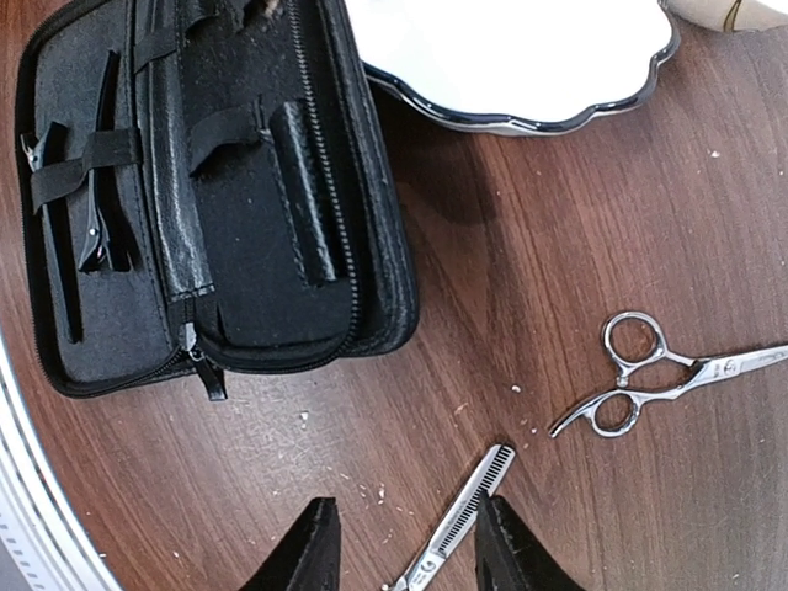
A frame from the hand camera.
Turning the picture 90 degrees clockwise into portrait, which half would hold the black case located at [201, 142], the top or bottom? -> Top.
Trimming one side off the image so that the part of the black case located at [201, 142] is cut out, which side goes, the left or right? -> Left.
